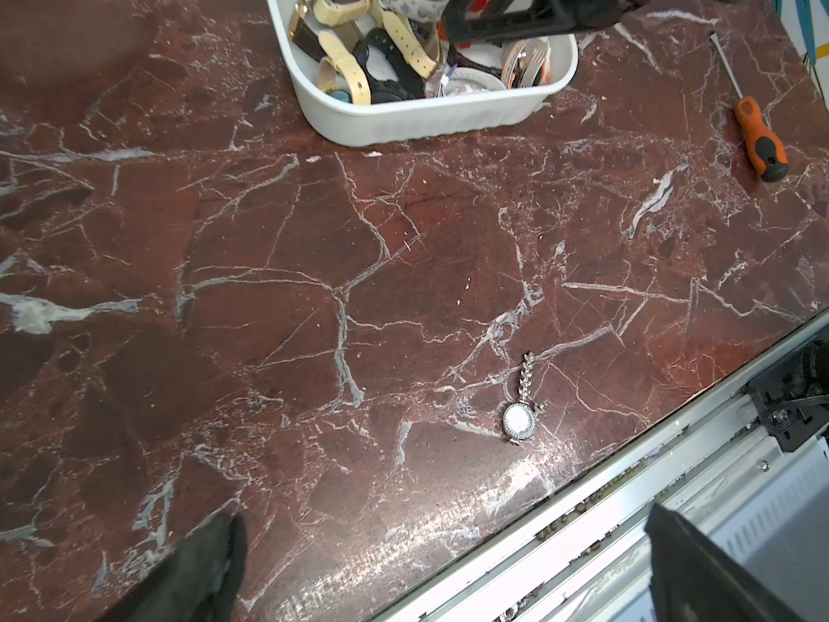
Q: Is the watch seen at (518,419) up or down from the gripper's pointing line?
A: Down
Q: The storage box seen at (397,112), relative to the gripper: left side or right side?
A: Left
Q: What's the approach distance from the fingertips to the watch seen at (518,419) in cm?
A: ~19.2 cm
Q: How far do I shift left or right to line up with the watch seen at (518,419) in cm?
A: 5.8 cm right
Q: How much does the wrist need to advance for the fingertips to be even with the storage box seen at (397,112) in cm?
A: ~25.9 cm
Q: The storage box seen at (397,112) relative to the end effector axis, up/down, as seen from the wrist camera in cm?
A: 5.9 cm up
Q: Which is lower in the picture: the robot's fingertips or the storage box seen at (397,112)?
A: The robot's fingertips
